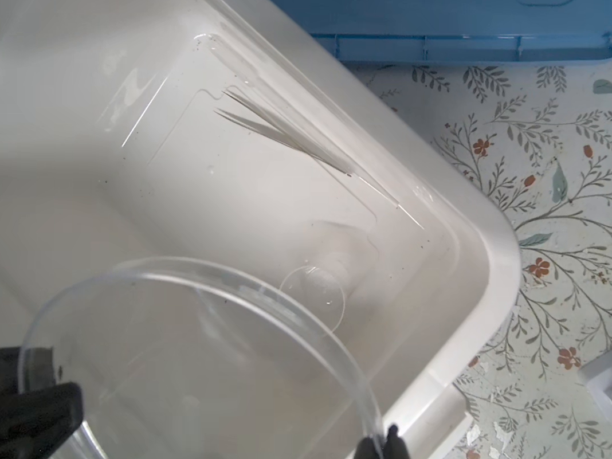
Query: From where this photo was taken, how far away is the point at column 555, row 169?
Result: About 11.1 in
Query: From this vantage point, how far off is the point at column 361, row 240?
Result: About 13.2 in
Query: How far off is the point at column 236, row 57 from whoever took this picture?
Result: About 14.2 in
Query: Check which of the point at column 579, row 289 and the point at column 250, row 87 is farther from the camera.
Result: The point at column 250, row 87
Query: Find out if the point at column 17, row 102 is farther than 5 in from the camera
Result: Yes
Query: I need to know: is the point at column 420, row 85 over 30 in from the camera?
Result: No
